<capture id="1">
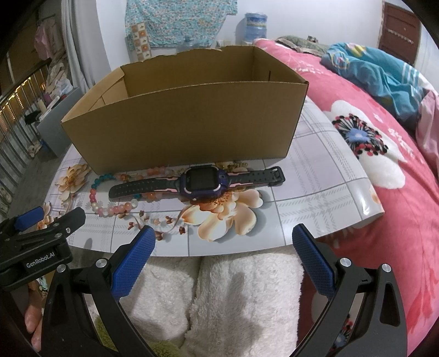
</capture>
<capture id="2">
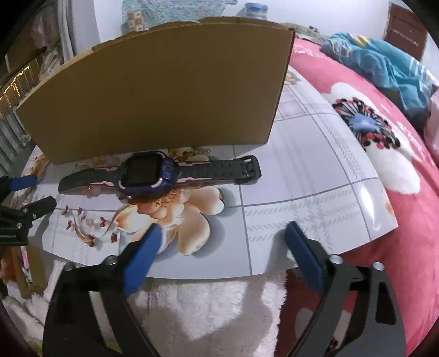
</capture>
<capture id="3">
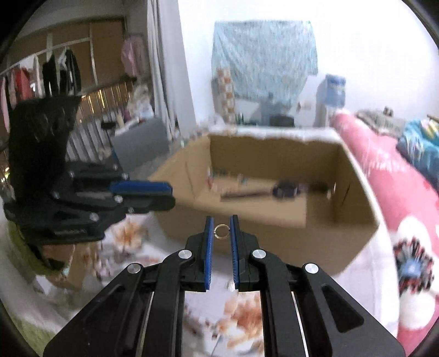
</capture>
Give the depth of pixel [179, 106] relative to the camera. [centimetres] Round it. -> around 182 cm
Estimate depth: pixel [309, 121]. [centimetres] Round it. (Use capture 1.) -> around 26 cm
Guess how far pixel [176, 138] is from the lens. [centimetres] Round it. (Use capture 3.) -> around 202 cm
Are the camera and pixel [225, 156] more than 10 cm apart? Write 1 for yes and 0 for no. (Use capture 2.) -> 1
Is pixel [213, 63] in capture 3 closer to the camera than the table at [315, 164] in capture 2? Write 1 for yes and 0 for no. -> 0
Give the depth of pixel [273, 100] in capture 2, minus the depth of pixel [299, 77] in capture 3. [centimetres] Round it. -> -149 cm
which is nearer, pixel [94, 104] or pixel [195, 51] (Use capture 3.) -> pixel [195, 51]
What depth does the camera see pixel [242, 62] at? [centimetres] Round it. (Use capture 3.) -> around 175 cm
